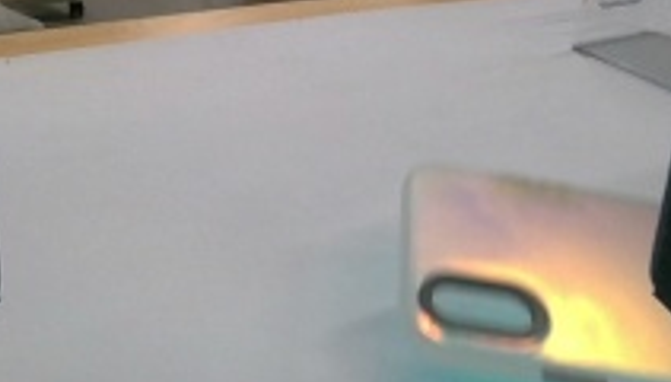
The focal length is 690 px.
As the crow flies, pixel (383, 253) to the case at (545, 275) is 7.7 cm.
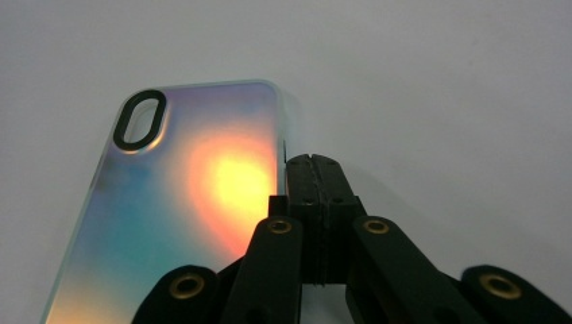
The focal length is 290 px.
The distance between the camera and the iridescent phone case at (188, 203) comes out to 10.0 cm.
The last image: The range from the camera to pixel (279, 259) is 5.9 cm.
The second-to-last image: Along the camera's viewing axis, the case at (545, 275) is 20.8 cm out.
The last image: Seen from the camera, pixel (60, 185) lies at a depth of 12.2 cm.
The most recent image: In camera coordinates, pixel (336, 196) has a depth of 7.8 cm.
